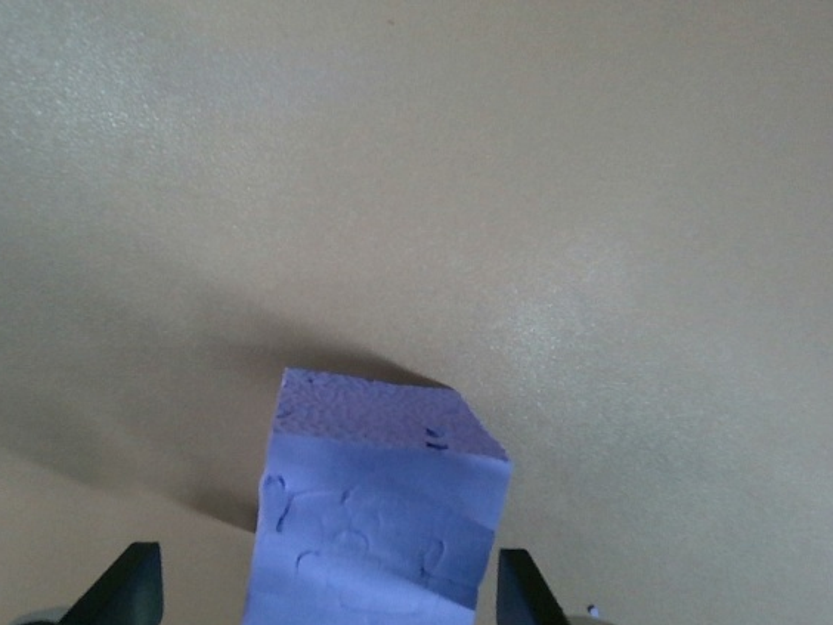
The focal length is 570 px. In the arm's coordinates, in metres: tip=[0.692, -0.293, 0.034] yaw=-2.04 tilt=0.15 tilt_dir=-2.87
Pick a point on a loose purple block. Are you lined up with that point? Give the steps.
Loose purple block: at (368, 541)
Spot straight below the gripper: (330, 577)
Gap right in the image ≈ 0.010 m
Gap up in the image ≈ 0.023 m
Image right, in the arm's axes = (cos(yaw), sin(yaw)) = (cos(-2.04), sin(-2.04)) = (-0.452, -0.892)
Image up, in the arm's axes = (-sin(yaw), cos(yaw)) = (0.892, -0.452)
Move = gap right · image right + gap up · image up = 0.010 · (-0.452, -0.892) + 0.023 · (0.892, -0.452) = (0.016, -0.019) m
Target = tip + move = (0.692, -0.293) + (0.016, -0.019) = (0.708, -0.312) m
Length of the move = √(0.016² + (-0.019)²) = 0.025 m
Lined up (within 0.02 m)? 0.025 ≥ 0.02, so no
